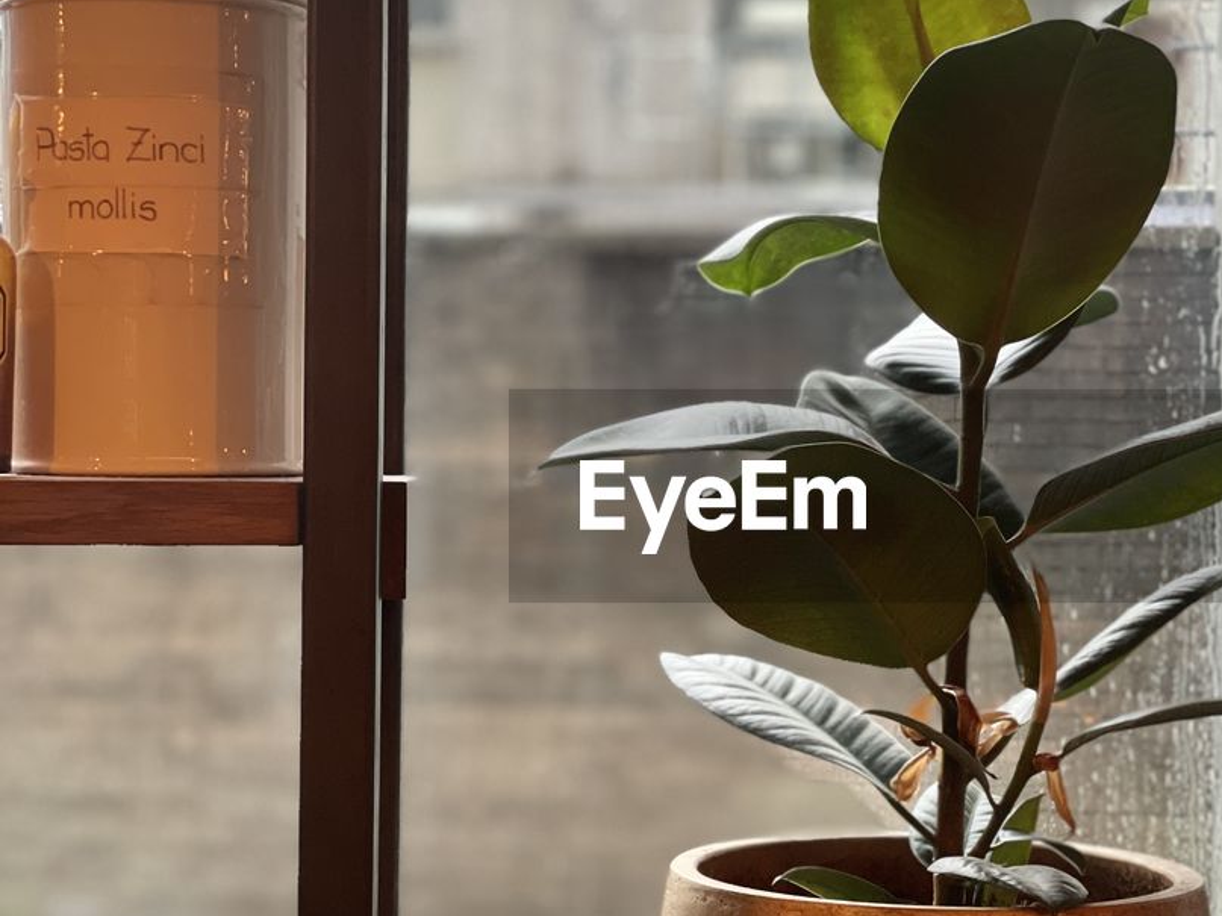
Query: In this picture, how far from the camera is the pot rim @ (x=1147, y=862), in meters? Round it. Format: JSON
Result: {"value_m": 1.07}
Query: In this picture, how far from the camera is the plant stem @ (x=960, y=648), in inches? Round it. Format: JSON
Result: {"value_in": 40}
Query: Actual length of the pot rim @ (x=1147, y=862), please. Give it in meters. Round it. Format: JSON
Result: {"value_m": 0.20}
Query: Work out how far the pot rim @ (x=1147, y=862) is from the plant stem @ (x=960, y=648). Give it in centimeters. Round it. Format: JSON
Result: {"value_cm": 12}
